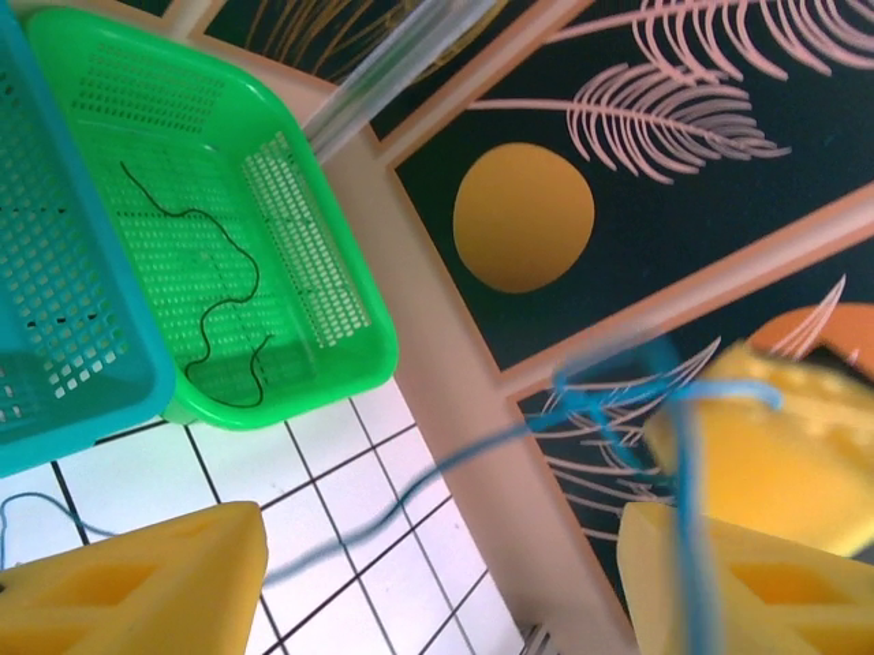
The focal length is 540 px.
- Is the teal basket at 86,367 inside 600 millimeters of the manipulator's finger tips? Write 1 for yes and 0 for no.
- 1
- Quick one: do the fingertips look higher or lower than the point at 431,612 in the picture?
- higher
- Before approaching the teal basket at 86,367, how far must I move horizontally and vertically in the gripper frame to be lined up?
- 236 millimeters left, 110 millimeters down
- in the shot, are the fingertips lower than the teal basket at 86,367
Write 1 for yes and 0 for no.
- 1
